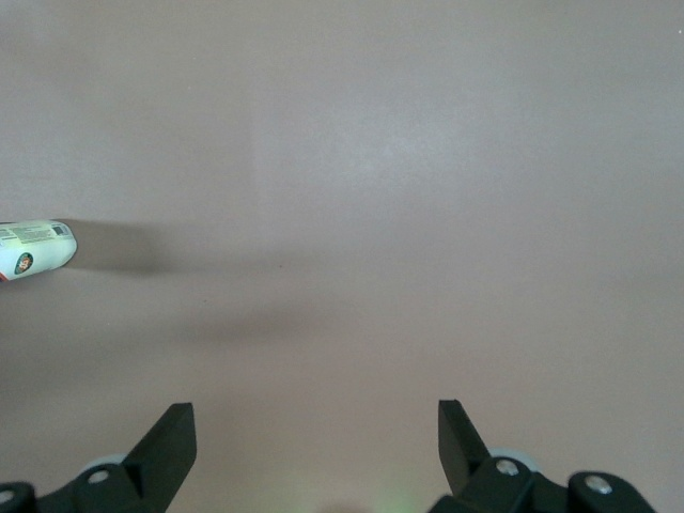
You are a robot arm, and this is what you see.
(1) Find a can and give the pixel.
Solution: (31, 248)
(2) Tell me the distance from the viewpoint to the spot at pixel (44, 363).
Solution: 0.645 m
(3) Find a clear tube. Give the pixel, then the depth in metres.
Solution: No clear tube in this image
